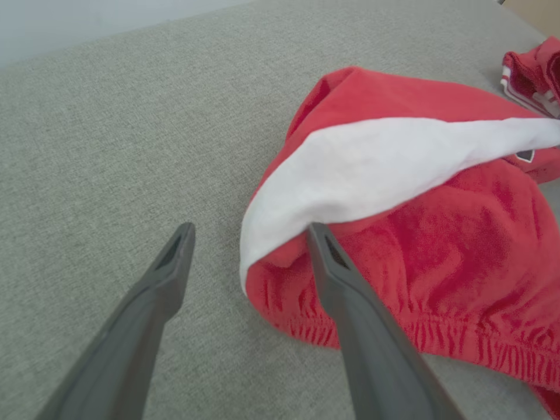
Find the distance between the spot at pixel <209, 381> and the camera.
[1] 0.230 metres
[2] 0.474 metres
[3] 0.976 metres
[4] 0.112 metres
4
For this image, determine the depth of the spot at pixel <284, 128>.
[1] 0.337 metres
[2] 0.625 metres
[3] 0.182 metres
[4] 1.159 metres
3
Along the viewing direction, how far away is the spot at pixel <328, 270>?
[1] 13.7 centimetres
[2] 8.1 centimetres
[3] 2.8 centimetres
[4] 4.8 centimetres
2
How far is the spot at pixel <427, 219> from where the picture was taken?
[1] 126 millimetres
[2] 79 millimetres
1
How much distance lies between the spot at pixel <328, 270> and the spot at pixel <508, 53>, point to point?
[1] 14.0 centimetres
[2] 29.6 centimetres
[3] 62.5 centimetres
2
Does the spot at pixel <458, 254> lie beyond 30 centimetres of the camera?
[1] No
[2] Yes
1
